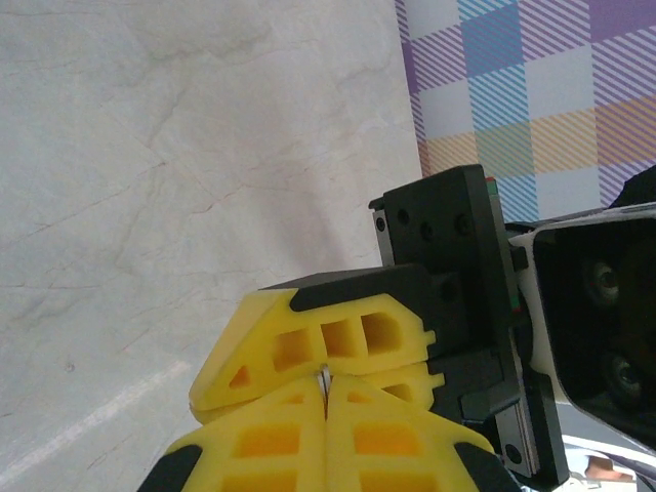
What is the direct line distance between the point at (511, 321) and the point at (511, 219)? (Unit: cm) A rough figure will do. About 66 cm.
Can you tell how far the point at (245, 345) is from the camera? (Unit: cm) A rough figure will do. Maybe 10 cm.
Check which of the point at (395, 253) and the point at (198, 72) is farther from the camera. It's the point at (198, 72).
